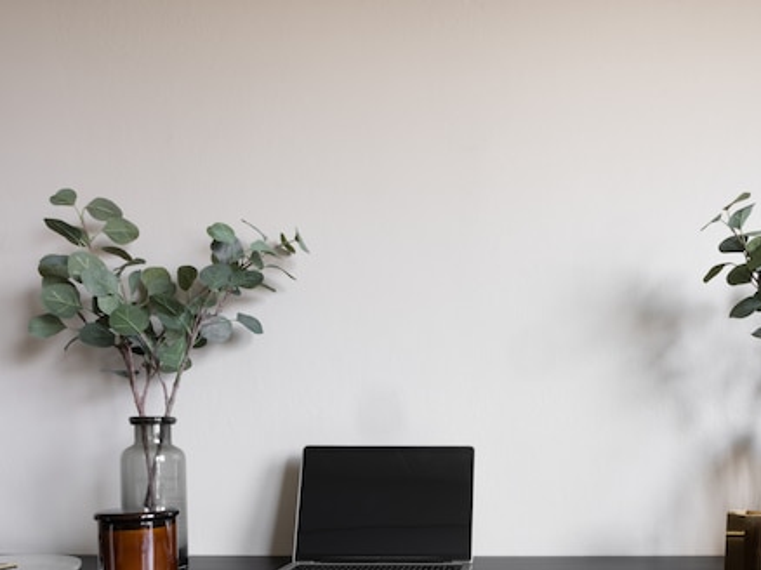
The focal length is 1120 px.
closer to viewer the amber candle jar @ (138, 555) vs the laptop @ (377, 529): the amber candle jar
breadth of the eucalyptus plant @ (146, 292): 0.38m
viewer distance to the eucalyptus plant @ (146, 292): 1.78m
